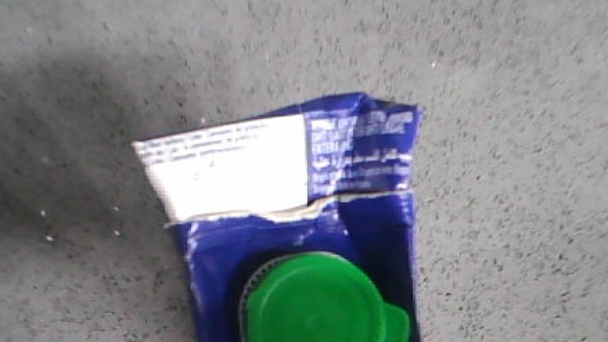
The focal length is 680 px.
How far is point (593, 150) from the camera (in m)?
0.39
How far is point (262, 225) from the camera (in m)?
0.16
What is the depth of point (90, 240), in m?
0.35
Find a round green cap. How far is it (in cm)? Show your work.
Position in the image: (320, 323)
Opposite edges: (240, 325), (410, 325)
Span in pixels = 410 - 240 = 170 px
Physical span ≈ 4.0 cm
Depth = focal length × physical span / span in pixels = 680 × 4.0 / 170 = 16.0 cm
